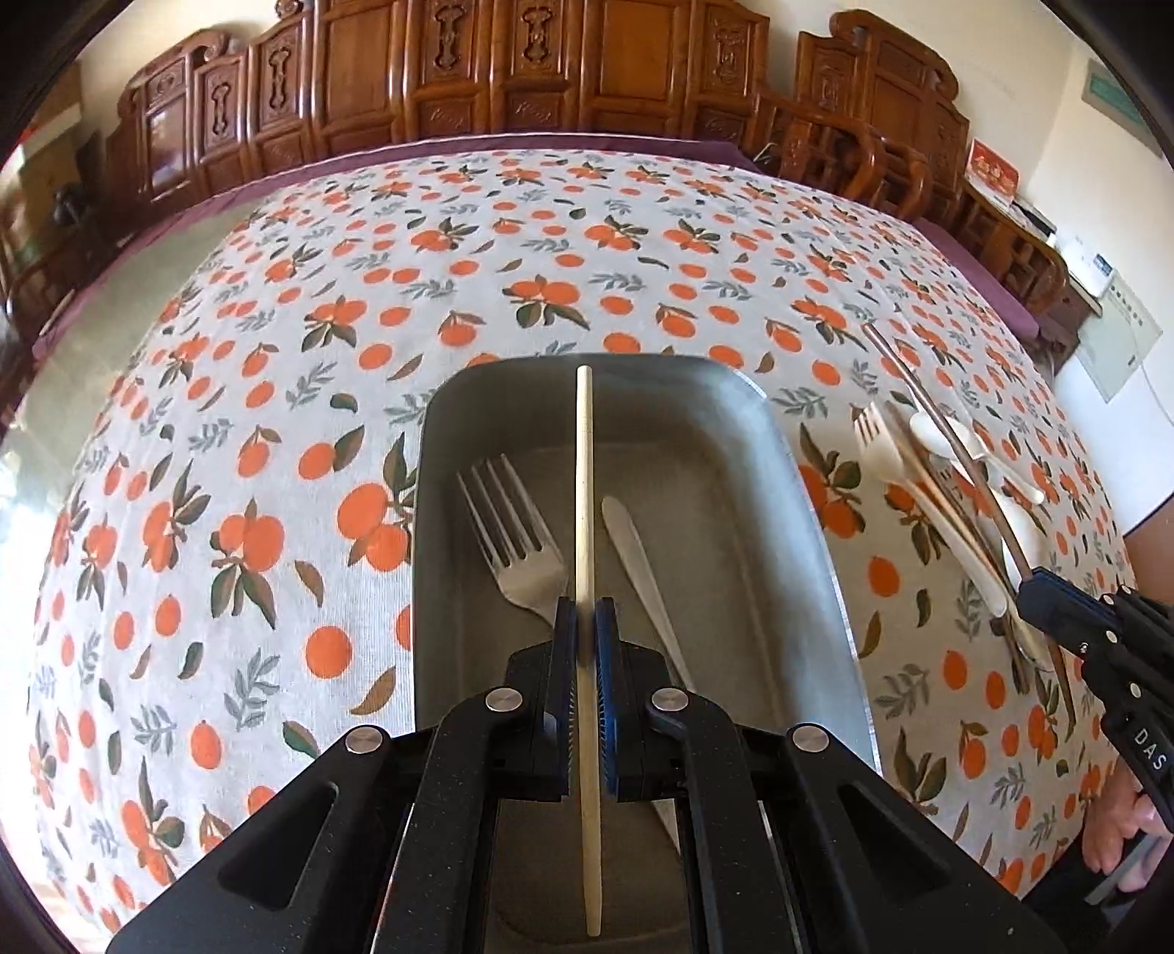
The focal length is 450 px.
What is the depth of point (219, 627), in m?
0.14
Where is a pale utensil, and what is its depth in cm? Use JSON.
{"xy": [931, 439], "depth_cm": 22.5}
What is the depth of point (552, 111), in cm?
81.5
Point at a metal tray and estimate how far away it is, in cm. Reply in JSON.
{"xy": [690, 448], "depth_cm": 20.1}
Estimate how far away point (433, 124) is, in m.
0.80
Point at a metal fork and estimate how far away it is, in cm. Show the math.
Location: (523, 558)
Edge pixels: (485, 559), (548, 529)
Size in pixels = sqrt((548 - 485)^2 + (559 - 529)^2) = 70 px
Real size: about 2.7 cm
Distance from the camera = focal length * real size / size in pixels = 450 * 2.7 / 70 = 17.4 cm
